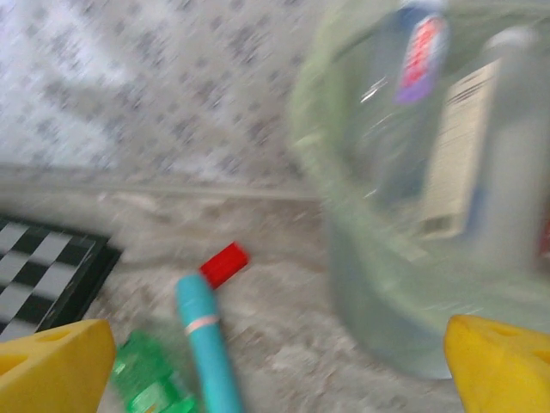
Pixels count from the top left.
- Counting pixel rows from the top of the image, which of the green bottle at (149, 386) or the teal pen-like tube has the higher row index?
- The green bottle.
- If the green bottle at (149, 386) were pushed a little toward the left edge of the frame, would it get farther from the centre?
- Yes.
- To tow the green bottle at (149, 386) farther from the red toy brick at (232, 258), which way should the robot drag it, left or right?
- Left.
